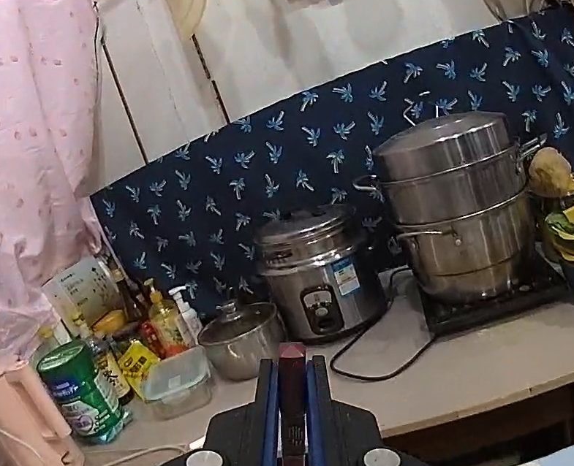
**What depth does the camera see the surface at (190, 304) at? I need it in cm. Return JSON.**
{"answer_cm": 135.1}

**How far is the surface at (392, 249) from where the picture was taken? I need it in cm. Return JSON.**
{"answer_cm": 117.8}

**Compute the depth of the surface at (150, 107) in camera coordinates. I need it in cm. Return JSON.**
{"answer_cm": 128.2}

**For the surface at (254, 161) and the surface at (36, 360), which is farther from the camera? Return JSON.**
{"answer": "surface at (254, 161)"}

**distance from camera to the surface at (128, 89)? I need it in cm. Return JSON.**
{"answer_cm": 127.9}

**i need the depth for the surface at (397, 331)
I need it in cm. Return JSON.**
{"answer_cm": 89.5}

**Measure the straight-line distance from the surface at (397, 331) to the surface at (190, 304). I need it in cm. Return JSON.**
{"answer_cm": 69.3}

